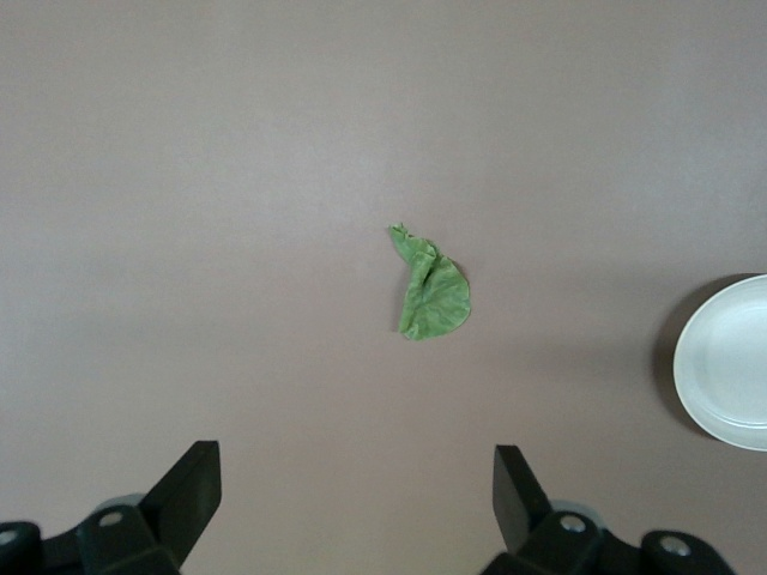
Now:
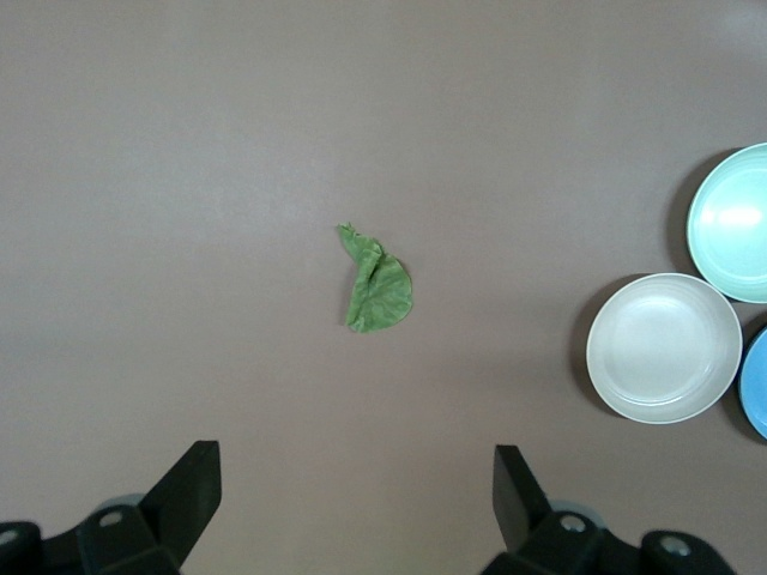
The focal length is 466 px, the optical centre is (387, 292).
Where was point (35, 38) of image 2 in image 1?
[93, 53]
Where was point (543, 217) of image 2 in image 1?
[621, 210]
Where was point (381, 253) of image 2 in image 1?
[436, 255]
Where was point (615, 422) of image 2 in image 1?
[705, 444]
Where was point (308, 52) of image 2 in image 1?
[354, 41]
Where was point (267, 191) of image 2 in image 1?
[315, 192]
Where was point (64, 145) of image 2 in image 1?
[121, 155]
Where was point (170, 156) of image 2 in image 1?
[219, 161]
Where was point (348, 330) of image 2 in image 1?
[401, 337]
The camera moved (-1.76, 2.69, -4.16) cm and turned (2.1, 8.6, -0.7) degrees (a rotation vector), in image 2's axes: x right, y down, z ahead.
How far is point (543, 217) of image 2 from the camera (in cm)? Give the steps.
Same point in image 1: (621, 210)
Lens distortion: small
Without the rotation = (621, 210) rotated by (-2.1, -8.6, 0.7) degrees = (539, 234)
Shift in y = 234 − 217 = 17 px
Pixels from centre = 234 − 292 = -58 px
Depth = (focal length × move down − pixels from centre × move ahead) ÷ shift = (466 × 2.69 − (-58) × (-4.16)) ÷ 17 = (1253.54 − 241.28) ÷ 17 = 1012.26 ÷ 17 = 59.5 cm
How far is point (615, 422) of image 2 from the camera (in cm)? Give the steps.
Same point in image 1: (705, 444)
Lens distortion: small
Without the rotation = (705, 444) rotated by (-2.1, -8.6, 0.7) degrees = (613, 453)
Shift in y = 453 − 422 = 31 px
Pixels from centre = 453 − 292 = 161 px
Depth = (focal length × move down − pixels from centre × move ahead) ÷ shift = (466 × 2.69 − 161 × (-4.16)) ÷ 31 = (1253.54 − (-669.76)) ÷ 31 = 1923.3 ÷ 31 = 62.0 cm
